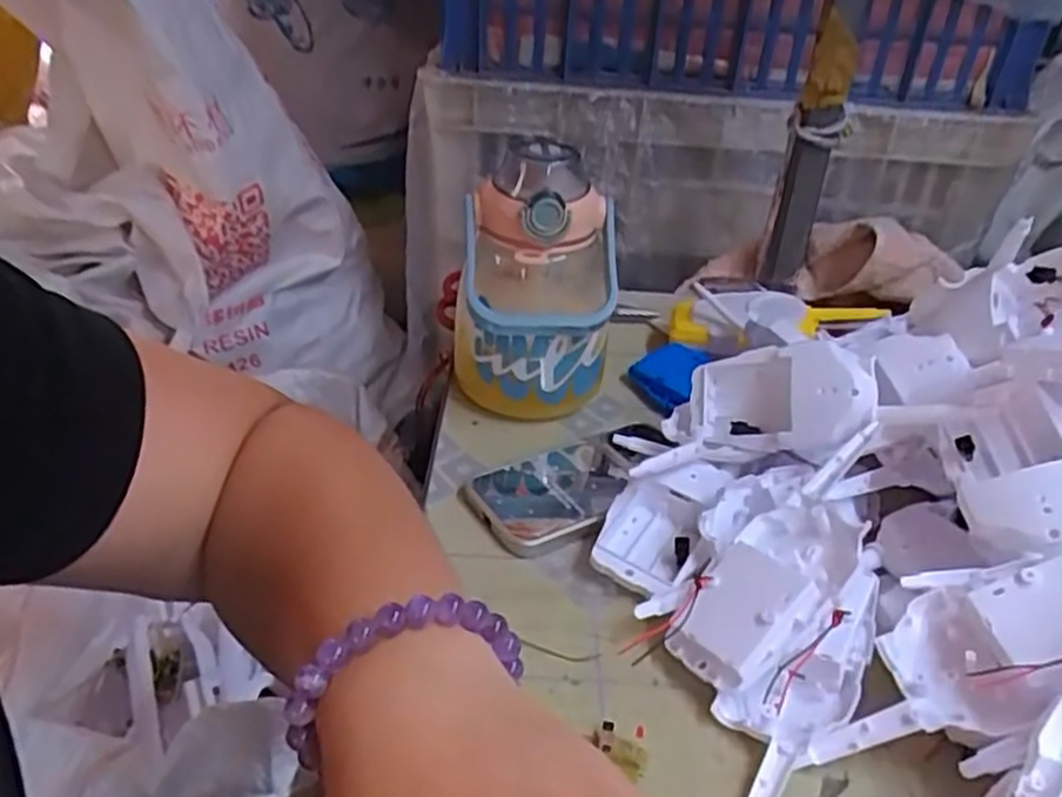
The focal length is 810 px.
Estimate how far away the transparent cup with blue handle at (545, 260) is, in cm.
54.9
